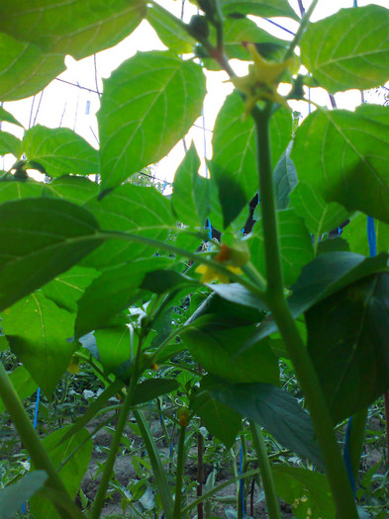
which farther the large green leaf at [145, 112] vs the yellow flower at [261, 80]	large green leaf
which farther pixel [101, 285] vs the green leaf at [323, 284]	pixel [101, 285]
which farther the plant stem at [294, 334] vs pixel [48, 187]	pixel [48, 187]
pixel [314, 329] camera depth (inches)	10.7
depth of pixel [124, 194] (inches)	12.3
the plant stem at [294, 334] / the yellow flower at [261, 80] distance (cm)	11.1
